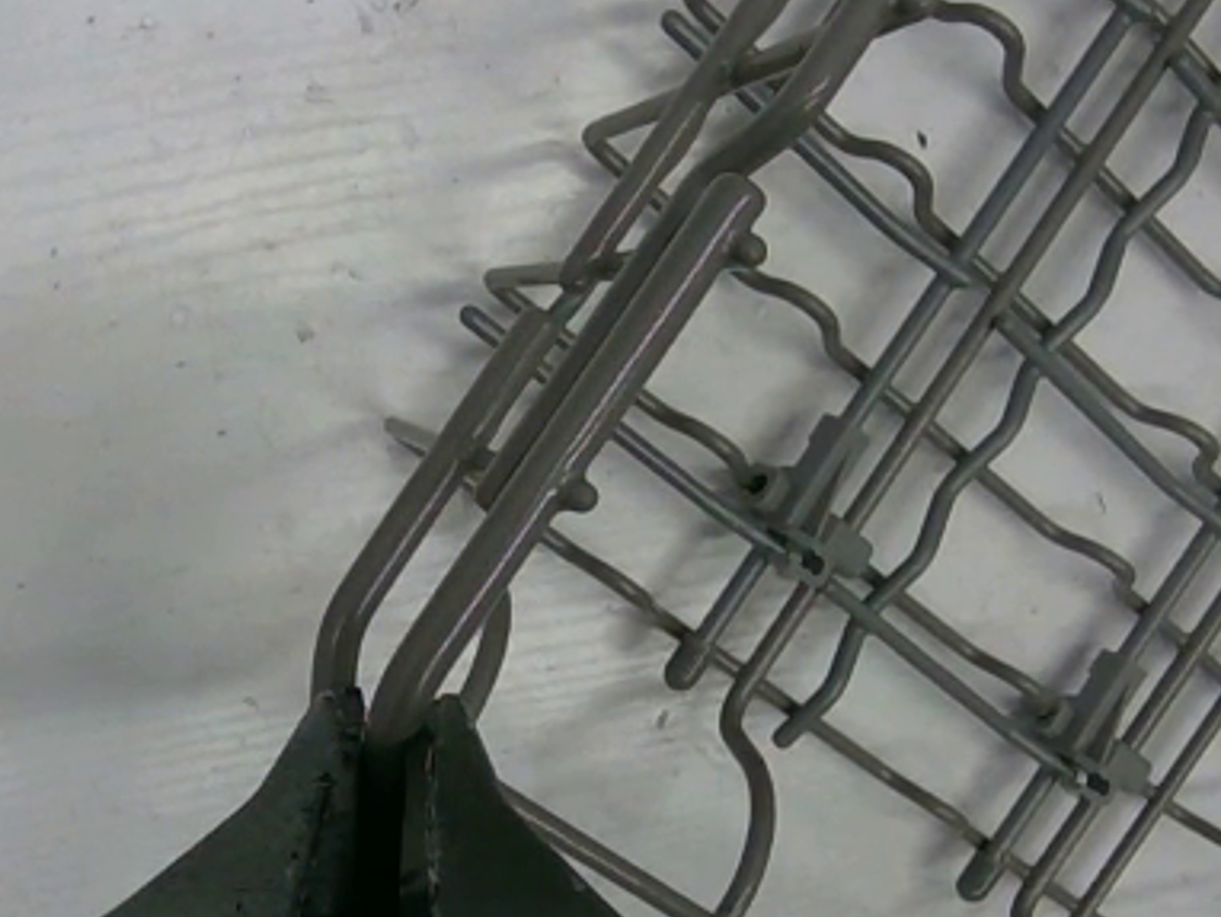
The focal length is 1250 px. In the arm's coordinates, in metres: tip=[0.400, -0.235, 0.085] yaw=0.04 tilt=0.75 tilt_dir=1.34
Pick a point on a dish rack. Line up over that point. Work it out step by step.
Dish rack: at (1161, 202)
Where the gripper would land: (385, 778)
Gap right in the image ≈ 0.160 m
Gap up in the image ≈ 0.083 m
Image right, in the arm's axes = (cos(yaw), sin(yaw)) = (cos(0.04), sin(0.04)) = (0.999, 0.040)
Image up, in the arm's axes = (-sin(yaw), cos(yaw)) = (-0.040, 0.999)
Move = gap right × image right + gap up × image up = 0.160 × (0.999, 0.040) + 0.083 × (-0.040, 0.999) = (0.157, 0.089) m
Goal = tip + move = (0.400, -0.235) + (0.157, 0.089) = (0.557, -0.146) m
Length of the move = √(0.157² + 0.089²) = 0.180 m
Lined up already (within 0.02 m)? 0.180 ≥ 0.02, so no
